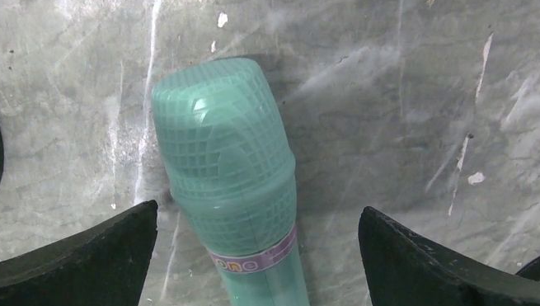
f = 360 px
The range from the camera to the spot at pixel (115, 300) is 4.3 in.
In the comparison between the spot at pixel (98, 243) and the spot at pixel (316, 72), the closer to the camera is the spot at pixel (98, 243).
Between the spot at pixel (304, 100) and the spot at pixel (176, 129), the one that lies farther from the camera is the spot at pixel (304, 100).
